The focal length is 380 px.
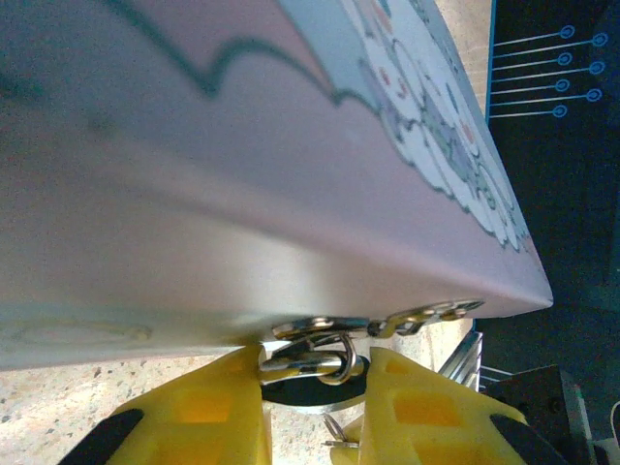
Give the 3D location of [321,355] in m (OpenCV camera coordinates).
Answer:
(0.003, 0.028, 0.084)

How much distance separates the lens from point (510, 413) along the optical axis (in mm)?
63

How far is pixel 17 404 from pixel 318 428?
0.606 feet

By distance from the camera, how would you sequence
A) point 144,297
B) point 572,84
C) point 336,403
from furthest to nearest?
point 572,84 > point 336,403 > point 144,297

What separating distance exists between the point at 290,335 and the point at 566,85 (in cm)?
64.2

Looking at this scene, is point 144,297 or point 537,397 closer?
point 144,297

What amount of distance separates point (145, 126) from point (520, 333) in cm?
71.3

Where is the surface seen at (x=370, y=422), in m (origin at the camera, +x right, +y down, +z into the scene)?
(0.011, 0.034, 0.067)

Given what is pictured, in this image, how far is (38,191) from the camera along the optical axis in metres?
0.03

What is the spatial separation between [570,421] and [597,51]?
0.58 meters

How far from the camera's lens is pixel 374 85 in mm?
64

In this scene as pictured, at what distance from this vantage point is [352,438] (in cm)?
13.5

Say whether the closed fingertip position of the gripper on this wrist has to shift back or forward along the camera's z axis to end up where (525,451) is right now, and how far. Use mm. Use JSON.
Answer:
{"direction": "back", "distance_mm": 40}

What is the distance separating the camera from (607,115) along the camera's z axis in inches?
20.55

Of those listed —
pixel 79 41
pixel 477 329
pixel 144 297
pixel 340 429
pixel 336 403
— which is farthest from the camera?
pixel 477 329

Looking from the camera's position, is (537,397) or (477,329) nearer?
(537,397)

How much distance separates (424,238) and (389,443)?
0.03 meters

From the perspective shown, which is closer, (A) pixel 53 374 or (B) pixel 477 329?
(A) pixel 53 374

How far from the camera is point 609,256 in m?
0.54

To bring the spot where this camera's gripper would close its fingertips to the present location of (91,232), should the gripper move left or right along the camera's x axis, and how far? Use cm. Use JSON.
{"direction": "left", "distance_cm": 2.2}

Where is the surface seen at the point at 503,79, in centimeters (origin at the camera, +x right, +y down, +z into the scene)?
(30.7, -24.2, 59.3)

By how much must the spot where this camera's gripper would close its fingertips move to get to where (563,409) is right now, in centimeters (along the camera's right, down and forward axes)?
(10.1, 3.8, 5.8)

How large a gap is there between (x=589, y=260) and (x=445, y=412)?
0.62 m

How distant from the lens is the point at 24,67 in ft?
0.09

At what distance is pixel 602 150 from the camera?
20.86 inches

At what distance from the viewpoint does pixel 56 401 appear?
121mm

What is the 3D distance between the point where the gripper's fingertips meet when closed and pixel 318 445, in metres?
0.19
